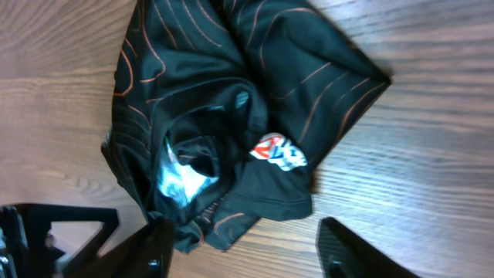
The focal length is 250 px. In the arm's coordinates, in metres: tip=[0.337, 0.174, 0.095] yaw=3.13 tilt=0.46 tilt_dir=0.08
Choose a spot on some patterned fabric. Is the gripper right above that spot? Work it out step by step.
Patterned fabric: pixel (241, 69)
Where the gripper would land: (301, 142)
Gap right in the picture ≈ -0.040 m
Gap up in the picture ≈ 0.042 m
Picture right, in the arm's axes = (cos(yaw), sin(yaw)) = (cos(3.13), sin(3.13)) = (-1.000, 0.012)
Picture up, in the arm's axes = (-sin(yaw), cos(yaw)) = (-0.012, -1.000)
Move = gap right × picture right + gap up × picture up = -0.040 × (-1.000, 0.012) + 0.042 × (-0.012, -1.000) = (0.039, -0.042) m
Goal = tip + move = (0.337, 0.174) + (0.039, -0.042) = (0.376, 0.132) m
Distance to move = √(0.039² + (-0.042)²) = 0.057 m
Lined up (within 0.02 m)? 0.057 ≥ 0.02, so no
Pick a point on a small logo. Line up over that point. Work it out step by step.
Small logo: pixel (275, 150)
Where the gripper would land: (301, 142)
Gap right in the picture ≈ -0.015 m
Gap up in the picture ≈ -0.007 m
Picture right, in the arm's axes = (cos(yaw), sin(yaw)) = (cos(3.13), sin(3.13)) = (-1.000, 0.012)
Picture up, in the arm's axes = (-sin(yaw), cos(yaw)) = (-0.012, -1.000)
Move = gap right × picture right + gap up × picture up = -0.015 × (-1.000, 0.012) + (-0.007) × (-0.012, -1.000) = (0.015, 0.007) m
Goal = tip + move = (0.337, 0.174) + (0.015, 0.007) = (0.352, 0.181) m
Distance to move = √(0.015² + 0.007²) = 0.017 m
Lined up before moving (within 0.02 m)? 0.017 < 0.02, so yes
